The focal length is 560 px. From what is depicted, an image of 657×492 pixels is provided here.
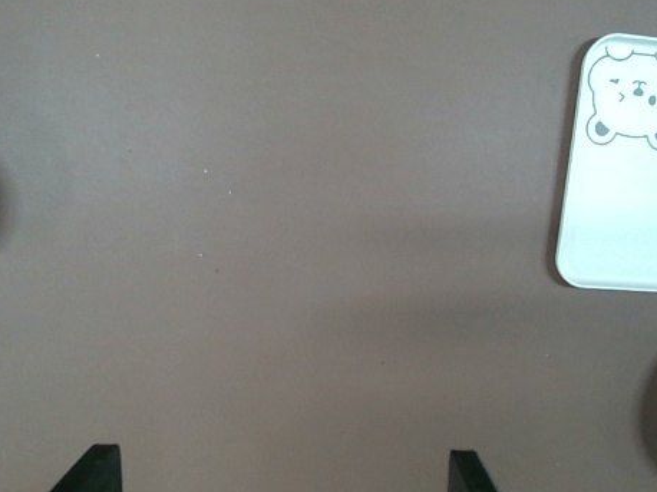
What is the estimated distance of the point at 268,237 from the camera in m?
0.577

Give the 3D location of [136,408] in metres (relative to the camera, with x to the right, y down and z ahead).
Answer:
(-0.204, 0.173, 0.583)

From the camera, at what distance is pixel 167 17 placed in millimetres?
543

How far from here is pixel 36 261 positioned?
55.5cm

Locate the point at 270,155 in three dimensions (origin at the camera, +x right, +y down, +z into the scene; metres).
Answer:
(-0.059, -0.091, 0.567)

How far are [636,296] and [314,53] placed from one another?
1.453 feet

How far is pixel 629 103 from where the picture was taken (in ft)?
1.959

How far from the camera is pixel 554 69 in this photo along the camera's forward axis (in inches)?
23.12

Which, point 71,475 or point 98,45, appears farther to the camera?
point 98,45

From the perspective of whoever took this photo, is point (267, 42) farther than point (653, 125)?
No

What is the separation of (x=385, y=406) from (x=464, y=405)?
0.090 m

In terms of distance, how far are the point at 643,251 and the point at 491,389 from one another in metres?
0.228

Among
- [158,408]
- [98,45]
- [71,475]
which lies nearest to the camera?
[71,475]

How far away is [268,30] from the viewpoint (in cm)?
55.4

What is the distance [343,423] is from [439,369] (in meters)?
0.122

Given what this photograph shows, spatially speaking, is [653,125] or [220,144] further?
[653,125]

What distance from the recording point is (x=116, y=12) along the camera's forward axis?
1.763ft

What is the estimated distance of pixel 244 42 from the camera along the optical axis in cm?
55.3

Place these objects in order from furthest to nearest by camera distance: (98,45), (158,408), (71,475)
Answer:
(158,408)
(98,45)
(71,475)

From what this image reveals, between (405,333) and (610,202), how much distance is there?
10.41 inches

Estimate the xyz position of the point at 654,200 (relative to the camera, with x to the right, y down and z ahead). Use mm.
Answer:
(358, -50, 613)

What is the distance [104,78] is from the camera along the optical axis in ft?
1.781

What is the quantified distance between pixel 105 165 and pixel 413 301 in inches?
13.66
